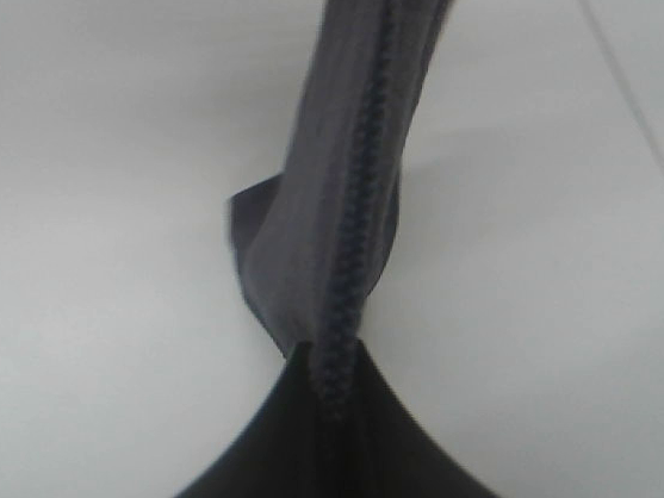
[request] Pixel column 424, row 486: less than 0.05 m from camera?
[reply] nope
[request] Order pixel column 594, row 292 and pixel column 181, row 419 by distance to the camera: which is closest?
[reply] pixel column 181, row 419
[request] If I'm looking through this camera, how far away is pixel column 438, row 114? Report lengths in meters.
[reply] 0.403
[request] Please estimate how far pixel column 424, row 486 lies from pixel column 594, row 292. Report lengths in meters.
[reply] 0.365
[request] Quick one: depth of pixel column 260, row 161? Report lengths in meters.
[reply] 0.361
[request] How far is pixel column 371, row 312 located from pixel column 438, row 114? Report lengths in meters.
[reply] 0.146
[request] How far away from the viewer does pixel column 371, row 312 sit? Report lengths in meters.
[reply] 0.355
